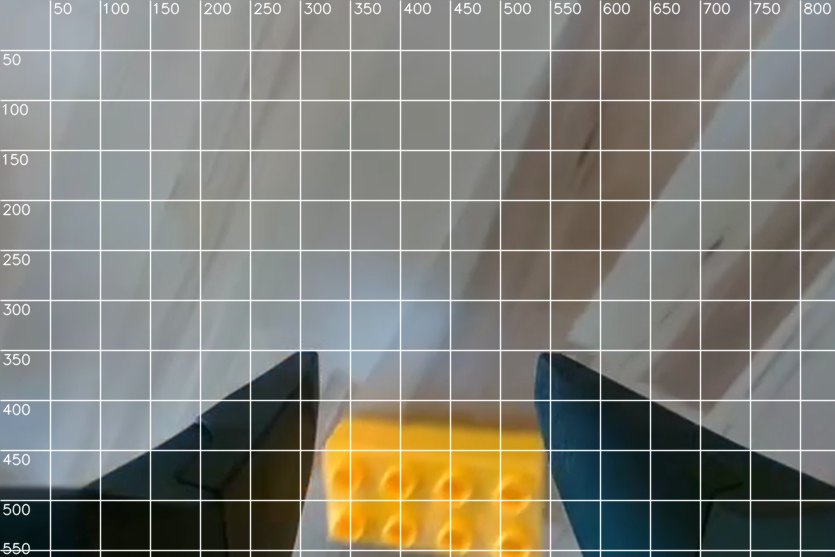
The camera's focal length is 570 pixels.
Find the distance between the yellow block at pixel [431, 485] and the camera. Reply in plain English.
Looks like 161 mm.
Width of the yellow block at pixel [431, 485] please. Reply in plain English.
That'd be about 38 mm.
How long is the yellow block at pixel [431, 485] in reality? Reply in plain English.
It comes to about 62 mm.
